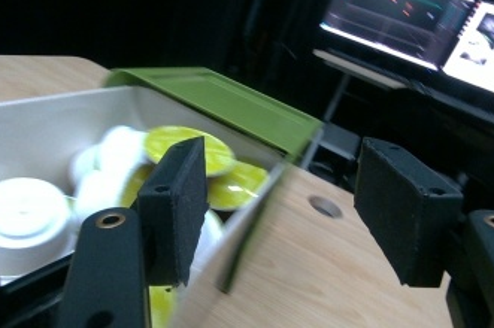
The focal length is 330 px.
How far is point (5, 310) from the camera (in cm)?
5.5
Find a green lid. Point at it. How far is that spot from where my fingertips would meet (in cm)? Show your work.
Where the fingertips would meet: at (275, 167), depth ≈ 11.2 cm
Green lid: at (264, 118), depth ≈ 26.1 cm
Ahead = object depth − fingertip depth = 26.1 − 11.2 = 14.9 cm
Right of the fingertips ≈ 0.3 cm
Down from the fingertips ≈ -3.1 cm
Straight-line distance = √(ahead² + right² + down²) = √(14.9² + 0.3² + (-3.1)²) = 15.2 cm
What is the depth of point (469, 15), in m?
1.52
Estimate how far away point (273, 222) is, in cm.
36.1
